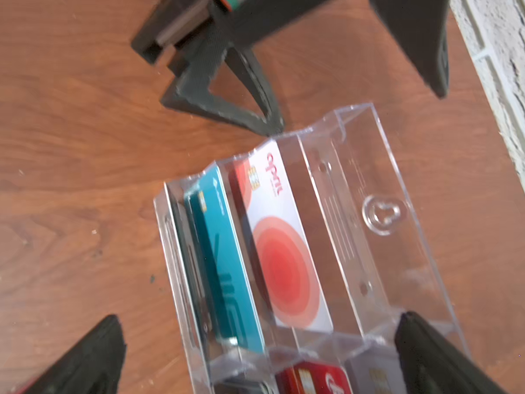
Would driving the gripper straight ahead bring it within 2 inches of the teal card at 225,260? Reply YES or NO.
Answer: YES
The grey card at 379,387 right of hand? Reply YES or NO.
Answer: YES
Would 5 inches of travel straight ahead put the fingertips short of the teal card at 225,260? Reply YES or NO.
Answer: NO
